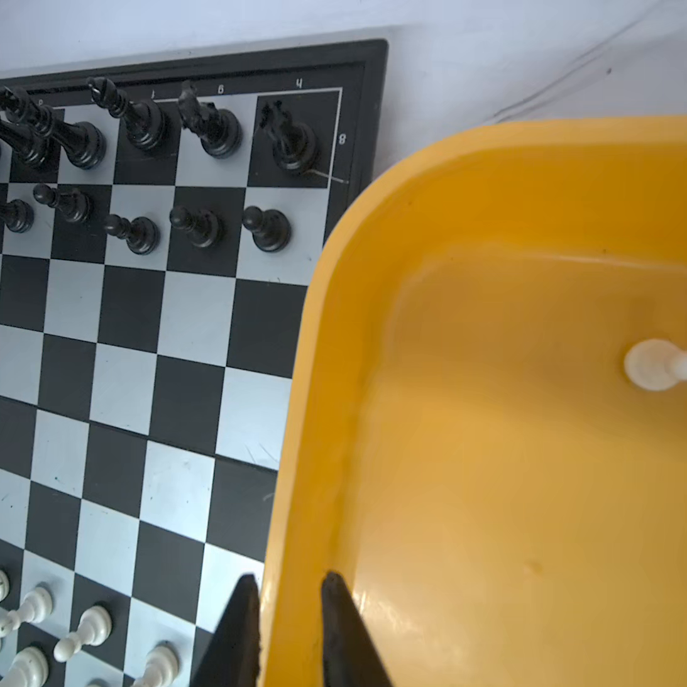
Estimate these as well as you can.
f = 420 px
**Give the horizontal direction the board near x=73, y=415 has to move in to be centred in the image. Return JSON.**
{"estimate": "right"}

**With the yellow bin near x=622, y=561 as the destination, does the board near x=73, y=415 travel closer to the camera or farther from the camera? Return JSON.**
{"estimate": "closer"}

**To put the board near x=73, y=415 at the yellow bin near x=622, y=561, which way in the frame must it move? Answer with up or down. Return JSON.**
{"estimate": "down"}

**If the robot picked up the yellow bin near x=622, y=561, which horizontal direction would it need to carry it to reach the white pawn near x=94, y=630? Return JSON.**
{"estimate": "left"}

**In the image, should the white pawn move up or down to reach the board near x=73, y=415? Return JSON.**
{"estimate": "up"}

